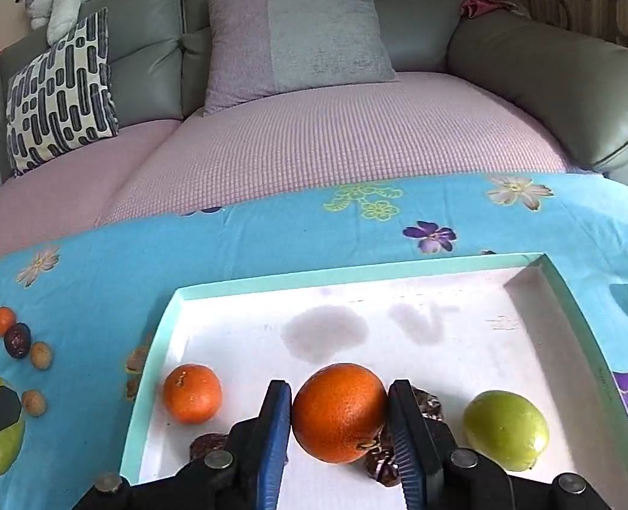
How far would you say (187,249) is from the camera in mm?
358

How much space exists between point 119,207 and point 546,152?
0.635m

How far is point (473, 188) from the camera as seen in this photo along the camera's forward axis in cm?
36.3

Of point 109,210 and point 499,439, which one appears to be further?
point 109,210

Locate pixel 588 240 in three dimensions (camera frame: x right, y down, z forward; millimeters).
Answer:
(261, -22, 280)

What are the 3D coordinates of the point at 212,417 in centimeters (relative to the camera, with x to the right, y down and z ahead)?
(-6.7, 10.2, 21.2)

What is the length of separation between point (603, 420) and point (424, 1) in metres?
1.004

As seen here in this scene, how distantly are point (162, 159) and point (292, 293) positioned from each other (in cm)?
43.0

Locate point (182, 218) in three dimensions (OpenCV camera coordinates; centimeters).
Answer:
(-15.2, -4.5, 40.6)

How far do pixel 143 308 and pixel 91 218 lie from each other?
1.122ft

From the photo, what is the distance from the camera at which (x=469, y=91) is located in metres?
0.601

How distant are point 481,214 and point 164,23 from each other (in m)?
1.024

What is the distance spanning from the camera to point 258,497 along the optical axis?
65 millimetres

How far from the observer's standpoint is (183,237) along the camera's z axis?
37.4cm

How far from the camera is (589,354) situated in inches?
7.06

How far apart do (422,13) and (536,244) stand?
0.792 metres

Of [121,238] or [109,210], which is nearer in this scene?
[121,238]

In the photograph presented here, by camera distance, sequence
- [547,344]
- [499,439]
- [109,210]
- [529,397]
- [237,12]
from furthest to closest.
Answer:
[237,12]
[109,210]
[547,344]
[529,397]
[499,439]

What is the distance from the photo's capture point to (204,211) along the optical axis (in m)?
0.417

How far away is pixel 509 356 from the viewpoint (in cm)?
21.2

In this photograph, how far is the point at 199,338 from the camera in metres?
0.264

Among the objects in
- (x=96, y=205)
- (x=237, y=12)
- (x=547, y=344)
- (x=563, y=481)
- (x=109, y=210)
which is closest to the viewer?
(x=563, y=481)

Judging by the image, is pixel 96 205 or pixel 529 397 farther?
pixel 96 205
